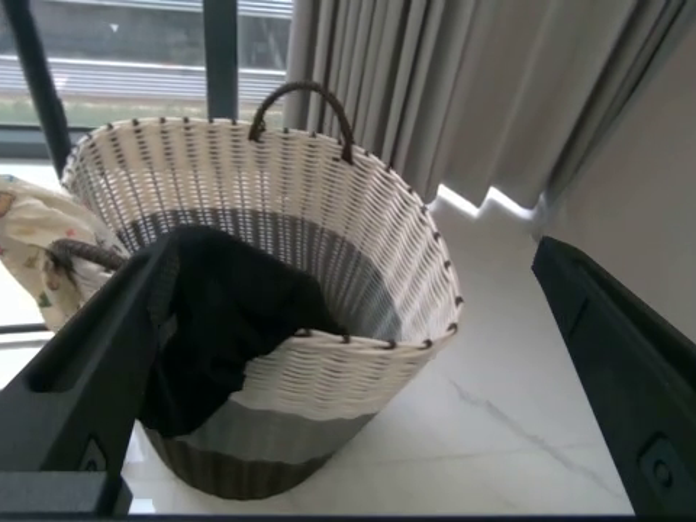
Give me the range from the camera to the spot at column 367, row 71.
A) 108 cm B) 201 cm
A)
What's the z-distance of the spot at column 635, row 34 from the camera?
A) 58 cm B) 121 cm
B)
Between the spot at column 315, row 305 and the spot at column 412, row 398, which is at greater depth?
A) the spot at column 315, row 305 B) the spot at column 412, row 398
B)
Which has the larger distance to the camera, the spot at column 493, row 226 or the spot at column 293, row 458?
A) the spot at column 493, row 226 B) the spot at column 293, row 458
A)
